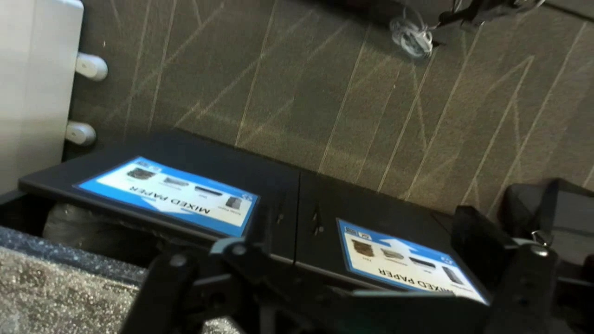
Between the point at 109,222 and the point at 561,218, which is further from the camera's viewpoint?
the point at 561,218

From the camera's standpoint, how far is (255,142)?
1.171m

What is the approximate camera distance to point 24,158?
100.4 cm

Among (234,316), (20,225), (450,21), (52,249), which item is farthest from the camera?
(450,21)

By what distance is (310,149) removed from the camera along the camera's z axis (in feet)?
3.834

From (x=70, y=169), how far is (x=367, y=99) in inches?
33.30

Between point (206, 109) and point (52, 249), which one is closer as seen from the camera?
point (52, 249)

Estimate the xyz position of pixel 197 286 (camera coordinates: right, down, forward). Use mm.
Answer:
(-31, 36, 104)

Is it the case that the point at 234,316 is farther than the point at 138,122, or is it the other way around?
the point at 138,122

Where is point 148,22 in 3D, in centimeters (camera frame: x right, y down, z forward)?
(-47.6, -46.6, 108.3)

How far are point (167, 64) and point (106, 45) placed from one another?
0.671ft

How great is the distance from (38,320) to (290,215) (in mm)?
441

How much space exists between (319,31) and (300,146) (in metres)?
0.374

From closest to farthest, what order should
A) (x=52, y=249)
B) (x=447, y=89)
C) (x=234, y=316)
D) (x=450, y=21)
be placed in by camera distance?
1. (x=234, y=316)
2. (x=52, y=249)
3. (x=450, y=21)
4. (x=447, y=89)

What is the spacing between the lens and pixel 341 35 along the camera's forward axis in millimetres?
1065

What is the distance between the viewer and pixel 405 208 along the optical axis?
106.6 cm

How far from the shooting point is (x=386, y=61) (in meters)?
1.082

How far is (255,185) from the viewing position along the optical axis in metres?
0.829

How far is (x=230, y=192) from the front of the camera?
733mm

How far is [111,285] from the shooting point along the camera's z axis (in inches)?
14.72

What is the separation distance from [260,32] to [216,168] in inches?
19.19

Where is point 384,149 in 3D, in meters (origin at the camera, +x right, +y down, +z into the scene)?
(0.296, -0.068, 1.158)

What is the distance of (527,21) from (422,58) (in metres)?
0.327
